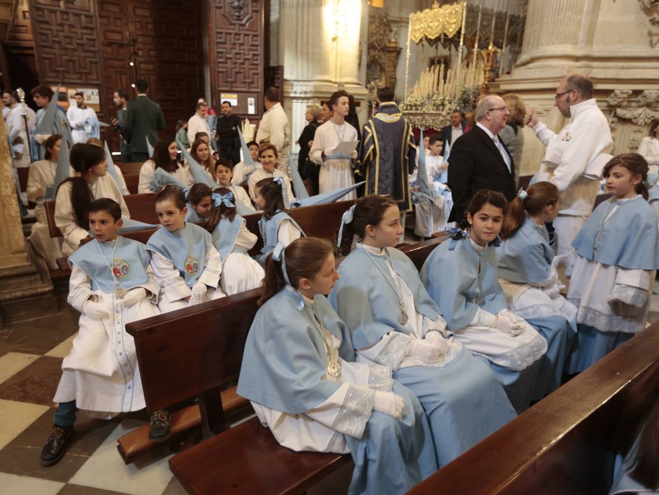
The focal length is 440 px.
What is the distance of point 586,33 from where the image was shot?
6476 millimetres

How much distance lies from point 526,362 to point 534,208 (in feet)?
3.42

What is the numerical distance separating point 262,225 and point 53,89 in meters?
6.40

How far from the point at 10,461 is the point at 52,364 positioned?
867 millimetres

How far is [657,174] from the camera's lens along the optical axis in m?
5.67

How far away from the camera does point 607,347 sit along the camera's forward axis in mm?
2864

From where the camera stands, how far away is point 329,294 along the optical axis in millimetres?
2132

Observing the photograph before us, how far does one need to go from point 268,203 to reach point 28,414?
184cm

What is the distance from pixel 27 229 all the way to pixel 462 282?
204 inches

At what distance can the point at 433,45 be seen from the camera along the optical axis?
11467mm

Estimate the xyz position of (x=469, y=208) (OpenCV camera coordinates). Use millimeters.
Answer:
(760, -214, 2454)

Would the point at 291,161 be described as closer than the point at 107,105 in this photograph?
Yes

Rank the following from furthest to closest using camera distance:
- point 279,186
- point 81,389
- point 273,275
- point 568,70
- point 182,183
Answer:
point 568,70 → point 182,183 → point 279,186 → point 81,389 → point 273,275

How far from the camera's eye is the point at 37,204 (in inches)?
166

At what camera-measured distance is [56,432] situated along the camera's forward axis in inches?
83.6

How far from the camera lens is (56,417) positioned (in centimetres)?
214

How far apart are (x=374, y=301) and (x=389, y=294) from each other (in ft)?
0.25

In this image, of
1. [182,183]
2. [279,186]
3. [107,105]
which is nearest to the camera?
[279,186]

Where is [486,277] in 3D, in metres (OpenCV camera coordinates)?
(0.86, 0.16, 2.47)

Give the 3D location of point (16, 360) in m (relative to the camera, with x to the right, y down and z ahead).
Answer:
(-2.05, 0.74, 2.85)

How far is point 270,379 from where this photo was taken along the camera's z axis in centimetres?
162

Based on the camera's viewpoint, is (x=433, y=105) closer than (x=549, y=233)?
No

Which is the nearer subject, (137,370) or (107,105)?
(137,370)
